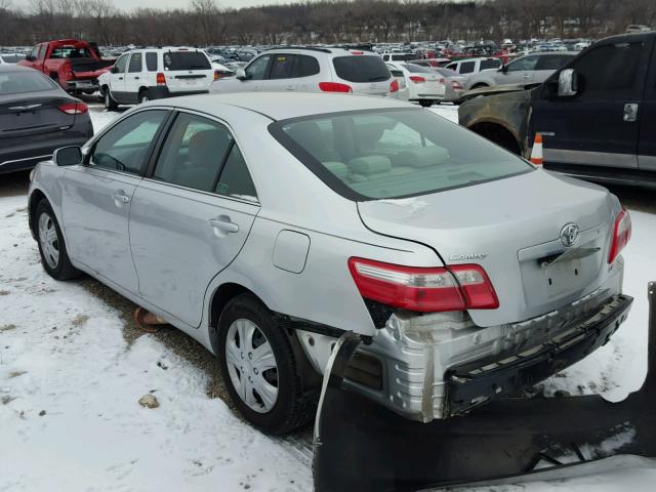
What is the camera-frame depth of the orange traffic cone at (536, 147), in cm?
686.7
